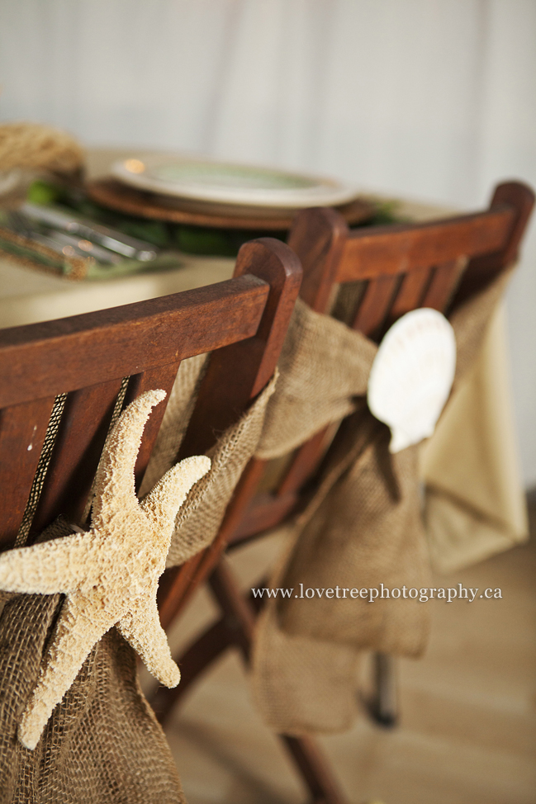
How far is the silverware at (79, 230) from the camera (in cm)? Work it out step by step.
Opposite edges: (22, 204), (155, 257)
Real size ≈ 15.4 cm
Apparent size = √((155 − 22)² + (257 − 204)²) = 143 px
Focal length ≈ 690 px
Distance = focal length × real size ÷ apparent size = 690 × 15.4 ÷ 143 = 74.3 cm
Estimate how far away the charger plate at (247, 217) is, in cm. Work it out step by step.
Opposite edges: (87, 194), (367, 219)
Real size ≈ 32.8 cm
Apparent size = √((367 − 87)² + (219 − 194)²) = 281 px
Distance = focal length × real size ÷ apparent size = 690 × 32.8 ÷ 281 = 80.5 cm
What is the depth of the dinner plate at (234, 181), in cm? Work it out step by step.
Opposite edges: (112, 172), (354, 197)
Real size ≈ 32.3 cm
Apparent size = √((354 − 112)² + (197 − 172)²) = 243 px
Distance = focal length × real size ÷ apparent size = 690 × 32.3 ÷ 243 = 91.7 cm
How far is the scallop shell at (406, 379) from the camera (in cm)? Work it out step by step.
Opposite edges: (437, 310), (390, 452)
Real size ≈ 16.5 cm
Apparent size = √((437 − 390)² + (452 − 310)²) = 150 px
Distance = focal length × real size ÷ apparent size = 690 × 16.5 ÷ 150 = 75.9 cm
